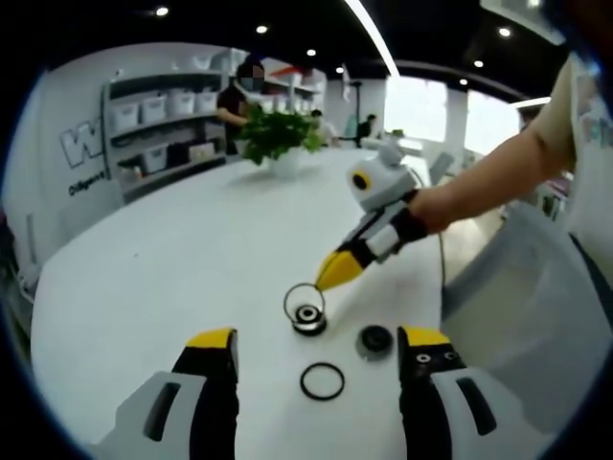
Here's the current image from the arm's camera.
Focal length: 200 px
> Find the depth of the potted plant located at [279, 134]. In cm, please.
68.8 cm
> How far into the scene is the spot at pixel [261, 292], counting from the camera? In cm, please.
28.1 cm
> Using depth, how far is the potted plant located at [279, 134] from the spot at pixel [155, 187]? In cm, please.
212.7 cm
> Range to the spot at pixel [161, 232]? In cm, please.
43.8 cm
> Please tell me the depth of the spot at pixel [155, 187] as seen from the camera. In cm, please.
185.6 cm
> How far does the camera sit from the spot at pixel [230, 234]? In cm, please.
42.6 cm
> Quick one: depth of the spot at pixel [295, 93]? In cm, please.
320.8 cm
